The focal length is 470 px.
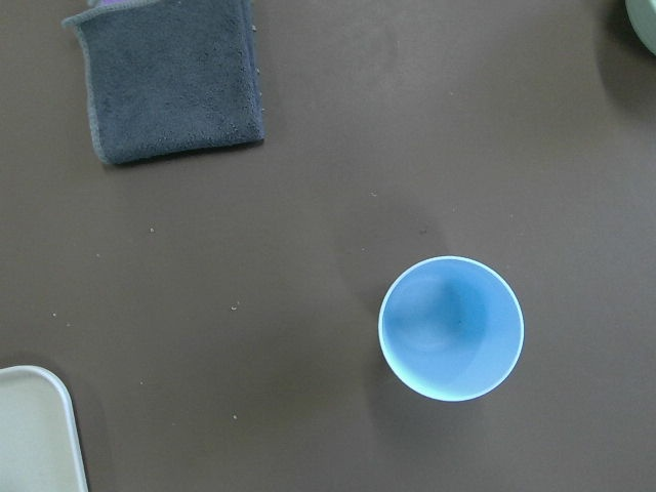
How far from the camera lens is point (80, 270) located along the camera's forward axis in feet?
1.155

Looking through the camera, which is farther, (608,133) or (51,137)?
(51,137)

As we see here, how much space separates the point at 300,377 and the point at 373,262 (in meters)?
0.097

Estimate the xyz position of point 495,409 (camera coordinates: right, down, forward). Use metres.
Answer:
(0.116, 0.115, 0.330)

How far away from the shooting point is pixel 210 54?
34.3 cm

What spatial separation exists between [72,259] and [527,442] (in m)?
0.352

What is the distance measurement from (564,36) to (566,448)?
0.290m

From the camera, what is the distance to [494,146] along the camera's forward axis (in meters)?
0.339

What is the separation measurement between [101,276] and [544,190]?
0.327 metres

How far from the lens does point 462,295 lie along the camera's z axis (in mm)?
325

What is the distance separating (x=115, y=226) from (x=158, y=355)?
10.1 centimetres

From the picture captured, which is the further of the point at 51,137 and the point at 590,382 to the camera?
the point at 51,137

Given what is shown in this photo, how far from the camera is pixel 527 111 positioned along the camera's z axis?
339 mm

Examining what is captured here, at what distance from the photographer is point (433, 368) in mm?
299

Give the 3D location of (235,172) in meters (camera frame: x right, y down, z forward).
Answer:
(-0.069, -0.053, 0.349)

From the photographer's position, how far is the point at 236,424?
0.339 metres

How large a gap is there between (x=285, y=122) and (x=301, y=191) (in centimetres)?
5.2

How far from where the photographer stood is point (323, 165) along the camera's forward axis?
13.59 inches

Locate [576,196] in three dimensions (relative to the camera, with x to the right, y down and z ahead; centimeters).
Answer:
(17.4, -3.4, 33.4)

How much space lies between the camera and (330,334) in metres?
0.339
